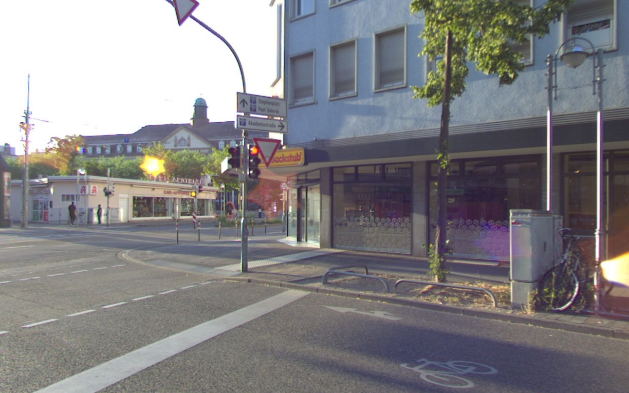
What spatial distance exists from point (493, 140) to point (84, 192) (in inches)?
1469

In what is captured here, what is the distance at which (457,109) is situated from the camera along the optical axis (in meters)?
13.2

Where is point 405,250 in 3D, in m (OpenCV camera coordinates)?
(2.70, 1.53, 14.30)

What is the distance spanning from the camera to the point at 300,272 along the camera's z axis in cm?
1183

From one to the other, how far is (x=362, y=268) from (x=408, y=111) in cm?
486

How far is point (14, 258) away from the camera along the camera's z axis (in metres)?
15.2

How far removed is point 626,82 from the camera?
10.6 meters

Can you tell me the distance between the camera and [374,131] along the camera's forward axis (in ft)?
49.1

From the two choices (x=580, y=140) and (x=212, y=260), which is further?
(x=212, y=260)

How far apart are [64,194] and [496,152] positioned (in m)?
40.3

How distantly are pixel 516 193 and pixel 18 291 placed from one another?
752 inches

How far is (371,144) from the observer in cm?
1499

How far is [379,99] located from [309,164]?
295cm

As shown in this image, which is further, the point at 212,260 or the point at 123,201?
the point at 123,201

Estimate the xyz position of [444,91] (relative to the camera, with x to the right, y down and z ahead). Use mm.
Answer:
(2398, -1875, 8869)

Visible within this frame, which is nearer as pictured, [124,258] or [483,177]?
[483,177]

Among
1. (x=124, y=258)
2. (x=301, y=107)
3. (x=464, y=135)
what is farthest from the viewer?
(x=301, y=107)

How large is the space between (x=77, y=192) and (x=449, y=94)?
36460 millimetres

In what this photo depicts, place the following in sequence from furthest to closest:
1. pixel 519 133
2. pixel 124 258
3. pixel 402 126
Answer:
pixel 124 258
pixel 402 126
pixel 519 133

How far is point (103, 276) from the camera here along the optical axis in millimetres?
11408

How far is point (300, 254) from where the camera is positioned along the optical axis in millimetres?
15322

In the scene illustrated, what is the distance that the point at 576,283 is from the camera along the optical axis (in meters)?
7.13

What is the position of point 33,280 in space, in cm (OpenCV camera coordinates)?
(-596, 174, 1043)
